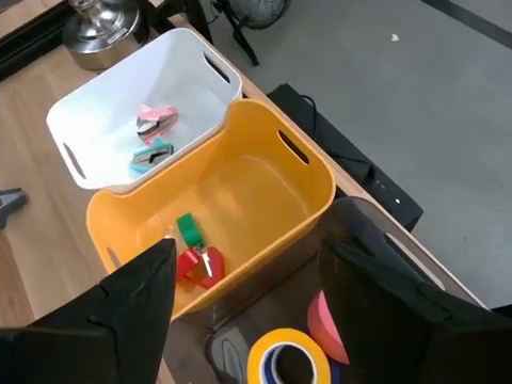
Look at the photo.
In the wrist camera frame, the gripper points at the yellow roll located at 286,357 by going down.
Along the tool axis, the yellow roll located at 286,357 sits beyond the tool tip by 4.5 inches.
I need to move sideways to line up with the yellow roll located at 286,357, and the move is 1.7 inches to the right.
